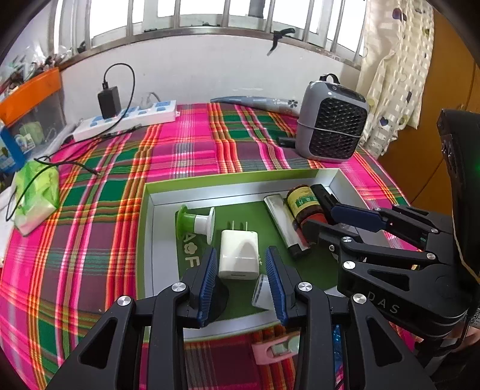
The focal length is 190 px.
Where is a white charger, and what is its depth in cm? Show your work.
Location: (239, 245)
Opposite edges: (238, 279), (241, 230)
Size in the image = √((241 - 238)² + (279 - 230)²) = 49 px
Real size ≈ 4.2 cm
Depth = focal length × real size / size in the image = 190 × 4.2 / 49 = 16.3 cm
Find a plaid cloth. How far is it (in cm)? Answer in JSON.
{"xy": [97, 233], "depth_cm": 16.0}
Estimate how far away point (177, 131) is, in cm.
30.7
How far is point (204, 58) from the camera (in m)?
0.403
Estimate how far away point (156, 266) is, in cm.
14.8
